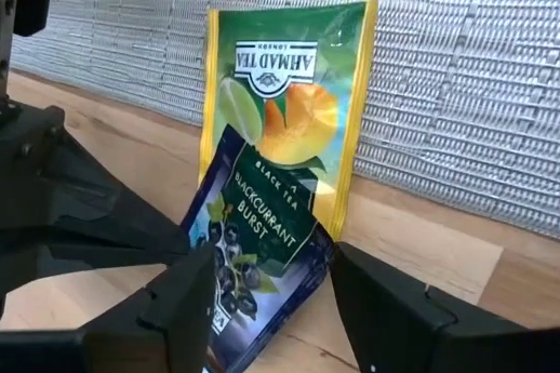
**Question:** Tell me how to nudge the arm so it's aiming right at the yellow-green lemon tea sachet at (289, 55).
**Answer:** 0.2 inches right; 2.3 inches up

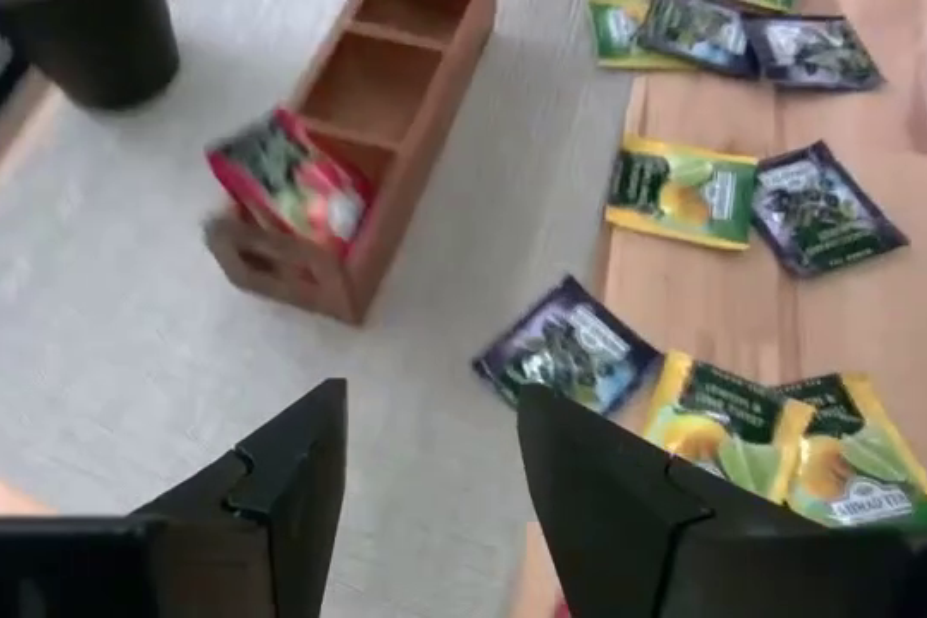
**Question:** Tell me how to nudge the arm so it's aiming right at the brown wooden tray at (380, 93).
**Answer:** 0.8 inches left; 2.6 inches up

